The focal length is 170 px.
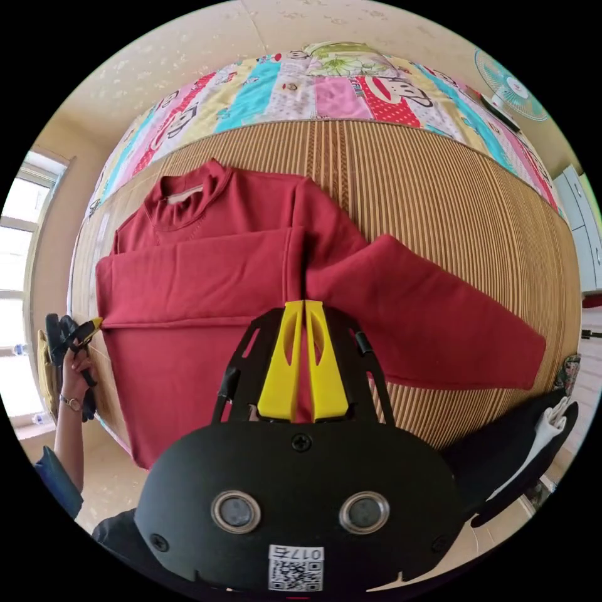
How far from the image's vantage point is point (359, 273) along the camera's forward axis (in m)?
0.143

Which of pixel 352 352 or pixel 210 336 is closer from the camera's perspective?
pixel 352 352

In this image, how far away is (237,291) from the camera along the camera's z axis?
0.608ft

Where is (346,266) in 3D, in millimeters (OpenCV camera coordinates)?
(39, -35, 147)

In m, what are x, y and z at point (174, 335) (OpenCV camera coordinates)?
(-0.173, 0.039, 0.201)

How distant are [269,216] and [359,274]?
124 mm

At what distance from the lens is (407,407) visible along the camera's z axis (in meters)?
0.163

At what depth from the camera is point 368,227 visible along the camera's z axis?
175 millimetres

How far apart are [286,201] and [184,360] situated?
238 millimetres

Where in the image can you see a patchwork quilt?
(282, 93)

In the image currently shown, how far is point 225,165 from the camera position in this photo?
7.95 inches

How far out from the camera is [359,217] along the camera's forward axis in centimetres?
17.7

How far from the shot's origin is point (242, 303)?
185 mm

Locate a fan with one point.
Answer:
[511, 88]

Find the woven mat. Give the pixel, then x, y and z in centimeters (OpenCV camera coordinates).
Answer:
(439, 188), at (18.7, -15.9, 15.9)

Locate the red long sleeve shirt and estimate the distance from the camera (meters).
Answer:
[207, 263], 0.193 meters

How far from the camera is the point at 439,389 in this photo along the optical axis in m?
0.150

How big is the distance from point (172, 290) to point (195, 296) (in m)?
0.045

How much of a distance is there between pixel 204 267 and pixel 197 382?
150 millimetres

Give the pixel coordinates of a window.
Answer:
(19,250)

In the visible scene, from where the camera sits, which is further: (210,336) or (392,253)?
(210,336)

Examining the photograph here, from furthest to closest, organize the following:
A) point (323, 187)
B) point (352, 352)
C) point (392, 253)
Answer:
point (323, 187) → point (392, 253) → point (352, 352)
